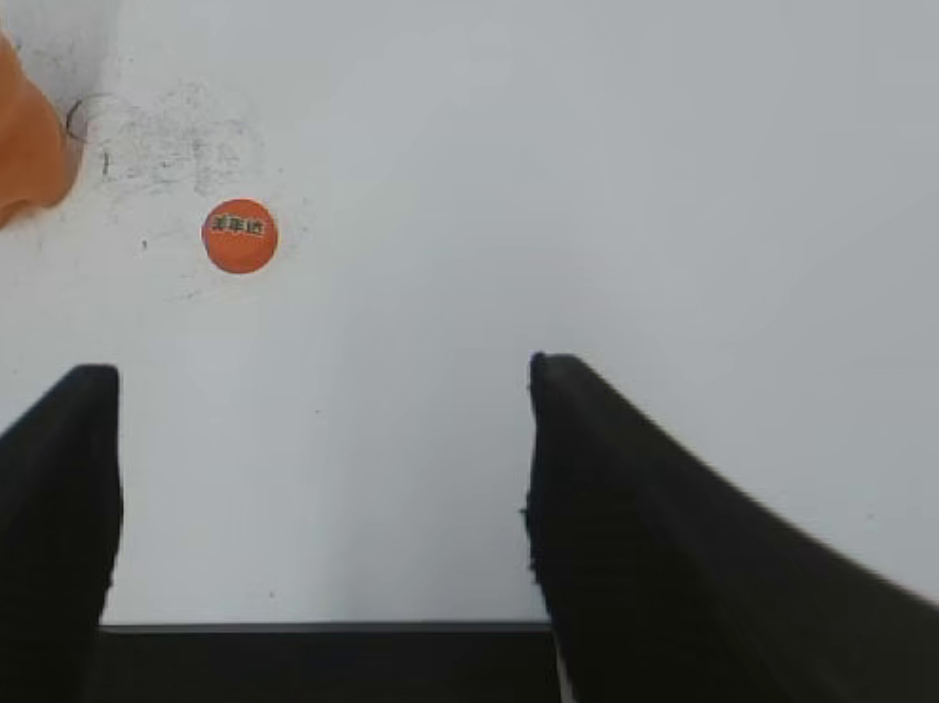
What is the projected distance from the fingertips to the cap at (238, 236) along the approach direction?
Estimated 9.2 in.
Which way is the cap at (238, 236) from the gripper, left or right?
Hmm, left.
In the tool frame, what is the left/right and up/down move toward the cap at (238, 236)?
It's 1.2 in left and 3.0 in down.
